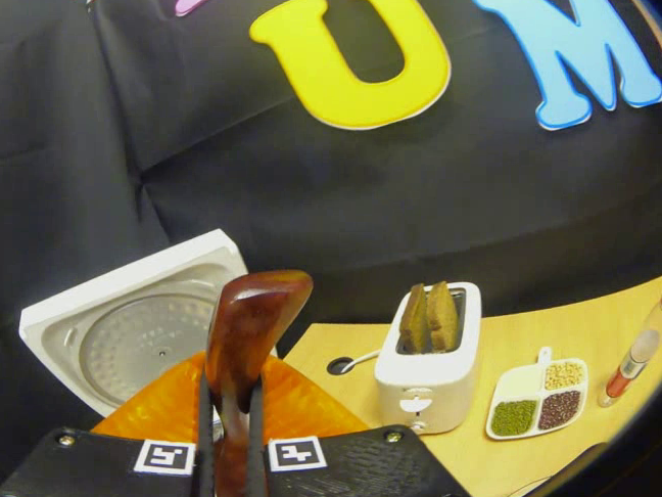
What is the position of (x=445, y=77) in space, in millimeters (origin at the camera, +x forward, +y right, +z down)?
(484, 233, -320)

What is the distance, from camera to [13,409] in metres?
0.395

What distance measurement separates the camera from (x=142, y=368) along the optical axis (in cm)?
30.2

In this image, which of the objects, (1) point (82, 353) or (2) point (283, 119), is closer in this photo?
(1) point (82, 353)

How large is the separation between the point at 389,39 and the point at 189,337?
61.6 cm

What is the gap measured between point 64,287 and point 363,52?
2.887 ft

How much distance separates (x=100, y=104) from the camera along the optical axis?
0.702 m

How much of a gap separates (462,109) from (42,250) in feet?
3.130

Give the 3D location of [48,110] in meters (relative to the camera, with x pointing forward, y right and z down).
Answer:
(0.549, -0.722, -0.412)

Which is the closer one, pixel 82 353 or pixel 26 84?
pixel 82 353

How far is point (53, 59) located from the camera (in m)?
0.541

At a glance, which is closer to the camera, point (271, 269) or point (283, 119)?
point (283, 119)

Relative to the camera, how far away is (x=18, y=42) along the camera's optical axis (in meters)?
0.420

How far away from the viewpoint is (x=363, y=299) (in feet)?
2.517

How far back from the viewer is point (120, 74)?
0.715m

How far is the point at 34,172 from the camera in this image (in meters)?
0.525

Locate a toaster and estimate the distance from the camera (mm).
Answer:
(429, 361), 378 mm

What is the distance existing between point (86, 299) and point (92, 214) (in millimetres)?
606
